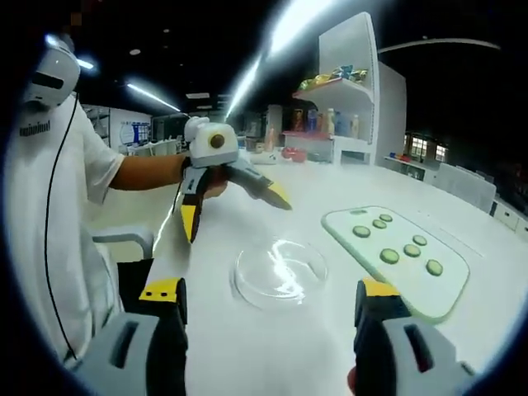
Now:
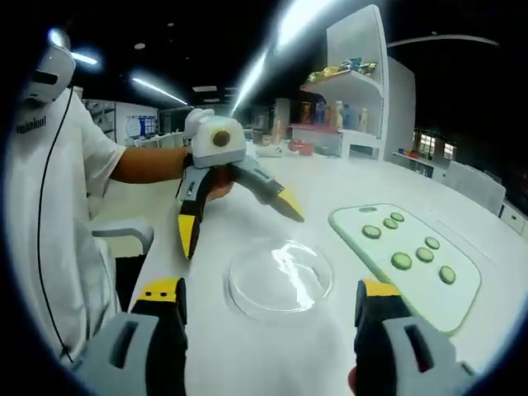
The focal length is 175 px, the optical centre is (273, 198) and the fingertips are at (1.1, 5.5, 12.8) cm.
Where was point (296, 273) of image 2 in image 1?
[293, 268]
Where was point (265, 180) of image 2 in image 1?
[256, 177]
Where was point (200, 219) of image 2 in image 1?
[200, 211]
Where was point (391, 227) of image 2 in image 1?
[380, 227]
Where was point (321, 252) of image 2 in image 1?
[315, 249]
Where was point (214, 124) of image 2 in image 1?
[210, 129]
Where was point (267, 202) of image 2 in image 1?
[258, 196]
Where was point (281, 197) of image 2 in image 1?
[271, 189]
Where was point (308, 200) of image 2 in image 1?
[301, 203]
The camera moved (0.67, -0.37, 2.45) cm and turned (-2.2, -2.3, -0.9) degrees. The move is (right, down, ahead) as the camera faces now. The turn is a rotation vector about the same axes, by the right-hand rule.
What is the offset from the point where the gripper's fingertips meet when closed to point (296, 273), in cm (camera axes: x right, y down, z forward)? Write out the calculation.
Same point in image 1: (293, 268)
Lens distortion: small
Without the rotation = (293, 268) rotated by (2.2, 2.3, 0.9) degrees = (299, 261)
Parallax in y = 261 − 273 = -12 px
Pixels from centre = 261 − 198 = 63 px
Depth = (focal length × move down − pixels from centre × move ahead) / parallax = (175 × (-0.37) − 63 × 2.45) / (-12) = (-64.75 − 154.35) / (-12) = -219.1 / (-12) = 18.3 cm
Right of the camera ≈ 2.6 cm
Down from the camera ≈ 8.3 cm
From the fingertips = (right, down, depth) − fingertips = (2.6, 8.3, 18.3) − (1.1, 5.5, 12.8) = (1.5, 2.8, 5.5) cm
Between the fingers? no
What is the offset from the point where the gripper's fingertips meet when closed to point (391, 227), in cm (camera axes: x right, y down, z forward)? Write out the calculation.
Same point in image 1: (380, 227)
Lens distortion: too large to triangulate
Depth by eye ≈ 24.4 cm
Right of the camera ≈ 20.1 cm
Down from the camera ≈ 4.8 cm
From the fingertips = (right, down, depth) − fingertips = (20.1, 4.8, 24.4) − (1.1, 5.5, 12.8) = (19.0, -0.7, 11.6) cm
Between the fingers? no
